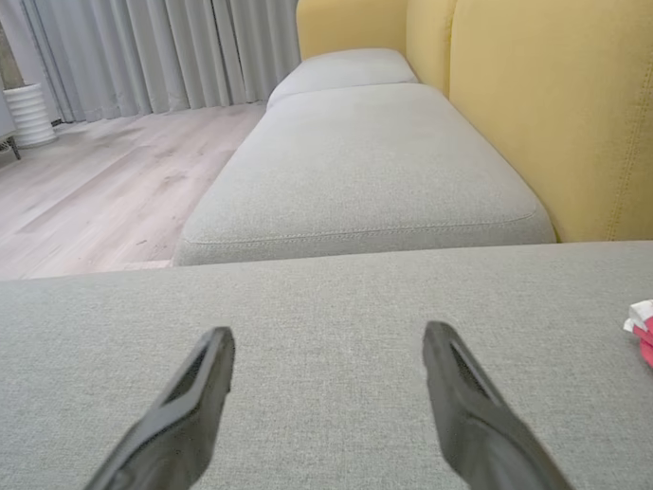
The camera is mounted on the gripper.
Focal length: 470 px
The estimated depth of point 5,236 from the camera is 69.7 inches.
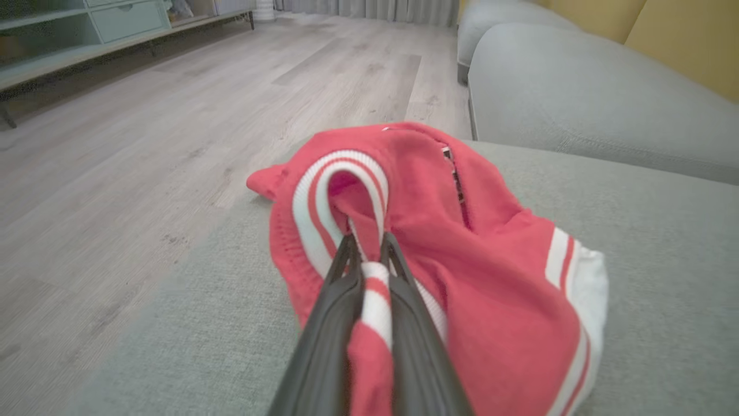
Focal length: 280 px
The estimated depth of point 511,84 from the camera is 28.3 inches.
